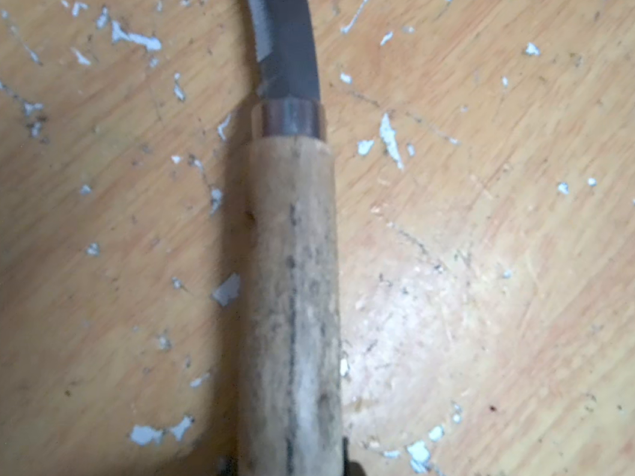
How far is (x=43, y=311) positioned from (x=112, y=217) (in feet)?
0.083

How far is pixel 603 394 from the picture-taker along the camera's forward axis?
12.1cm

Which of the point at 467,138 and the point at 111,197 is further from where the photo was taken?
the point at 467,138

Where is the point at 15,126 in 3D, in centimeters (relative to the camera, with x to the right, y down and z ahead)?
(-6.9, -2.4, 8.8)

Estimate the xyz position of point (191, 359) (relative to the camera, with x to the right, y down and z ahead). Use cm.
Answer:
(-3.0, 2.7, 9.3)

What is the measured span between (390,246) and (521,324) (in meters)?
0.043

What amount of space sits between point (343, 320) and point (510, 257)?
0.050m

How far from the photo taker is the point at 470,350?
112 mm

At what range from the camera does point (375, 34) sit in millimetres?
111

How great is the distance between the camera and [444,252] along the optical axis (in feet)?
0.366

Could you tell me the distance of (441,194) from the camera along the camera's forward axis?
0.113 m

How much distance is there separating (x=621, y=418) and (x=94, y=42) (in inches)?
6.67

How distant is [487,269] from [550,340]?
27mm

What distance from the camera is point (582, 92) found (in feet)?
0.411

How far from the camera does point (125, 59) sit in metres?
0.095

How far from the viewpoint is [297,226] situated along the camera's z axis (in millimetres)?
85

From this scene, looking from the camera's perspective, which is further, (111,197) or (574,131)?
(574,131)

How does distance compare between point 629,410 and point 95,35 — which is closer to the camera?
point 95,35

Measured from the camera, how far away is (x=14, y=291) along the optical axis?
0.085m

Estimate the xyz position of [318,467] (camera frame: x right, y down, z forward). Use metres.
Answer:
(0.000, 0.042, 0.078)

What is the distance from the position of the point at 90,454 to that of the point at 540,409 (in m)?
0.117
